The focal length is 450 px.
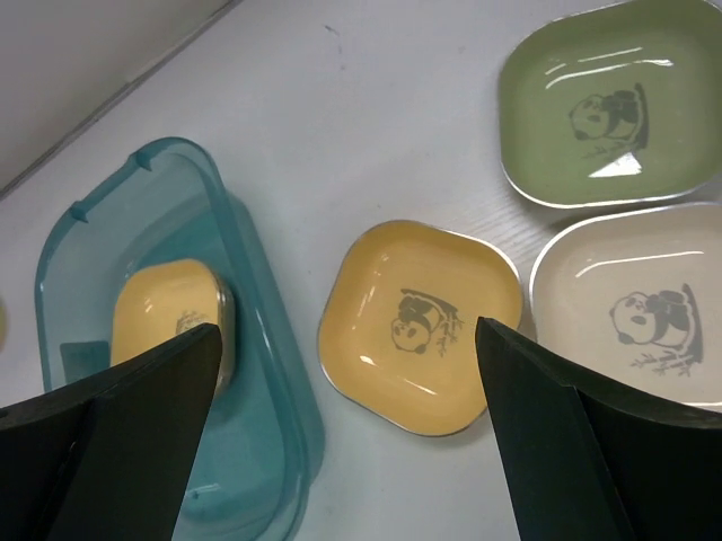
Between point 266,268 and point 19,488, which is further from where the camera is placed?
point 266,268

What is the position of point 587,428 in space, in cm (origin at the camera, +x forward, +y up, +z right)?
(7.6, -2.7, 3.8)

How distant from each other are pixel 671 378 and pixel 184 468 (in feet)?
0.948

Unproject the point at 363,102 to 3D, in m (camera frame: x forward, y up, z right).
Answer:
(0.417, 0.161, 0.000)

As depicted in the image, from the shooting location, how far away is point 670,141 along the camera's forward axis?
300mm

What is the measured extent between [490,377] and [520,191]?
0.206 m

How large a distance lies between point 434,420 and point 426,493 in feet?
0.200

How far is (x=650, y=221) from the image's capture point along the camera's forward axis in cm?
27.6

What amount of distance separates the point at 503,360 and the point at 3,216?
0.797m

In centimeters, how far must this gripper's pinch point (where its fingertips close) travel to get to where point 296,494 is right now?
19.2

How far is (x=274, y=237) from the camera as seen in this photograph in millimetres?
433

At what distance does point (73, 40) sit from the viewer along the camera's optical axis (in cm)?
52.7

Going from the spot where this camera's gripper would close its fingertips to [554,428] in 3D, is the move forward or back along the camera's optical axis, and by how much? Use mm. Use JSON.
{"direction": "back", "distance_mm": 60}

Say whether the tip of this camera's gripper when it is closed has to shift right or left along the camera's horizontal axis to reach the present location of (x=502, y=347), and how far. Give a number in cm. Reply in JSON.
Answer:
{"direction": "right", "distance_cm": 4.4}

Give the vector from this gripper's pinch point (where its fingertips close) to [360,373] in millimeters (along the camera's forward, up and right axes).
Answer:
(204, -60, 3)

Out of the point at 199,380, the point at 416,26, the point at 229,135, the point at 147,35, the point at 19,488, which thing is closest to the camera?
the point at 19,488

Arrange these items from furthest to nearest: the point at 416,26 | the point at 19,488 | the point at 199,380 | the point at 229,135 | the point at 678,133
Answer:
1. the point at 229,135
2. the point at 416,26
3. the point at 678,133
4. the point at 199,380
5. the point at 19,488

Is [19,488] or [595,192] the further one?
[595,192]

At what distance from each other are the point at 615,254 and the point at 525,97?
139mm

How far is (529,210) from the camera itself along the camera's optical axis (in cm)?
33.5

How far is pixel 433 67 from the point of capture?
1.286 ft

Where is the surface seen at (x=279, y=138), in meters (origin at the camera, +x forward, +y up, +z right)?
(0.454, 0.139, -0.086)

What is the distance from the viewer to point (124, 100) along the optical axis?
1.914ft

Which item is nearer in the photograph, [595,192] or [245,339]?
[595,192]

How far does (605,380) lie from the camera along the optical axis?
3.58 inches

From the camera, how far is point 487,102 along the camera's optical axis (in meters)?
0.365

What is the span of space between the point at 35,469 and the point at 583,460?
88 millimetres
